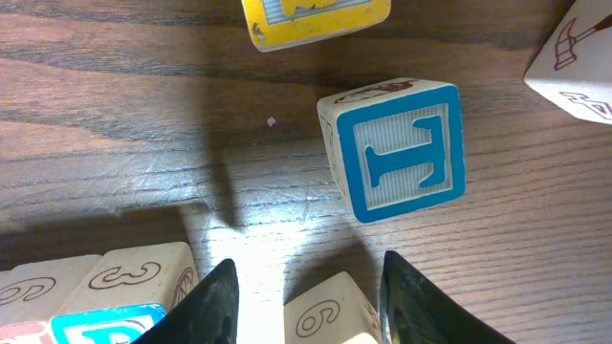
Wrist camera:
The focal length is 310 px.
Input: Is a right pan the correct fix for the blue-framed block at <438, 152> being off-centre?
Output: yes
Input: If this photo were mirrored by mistake, on which side of the yellow block at <290, 23> would the blue-framed block at <438, 152> appear, left or right?
Output: left
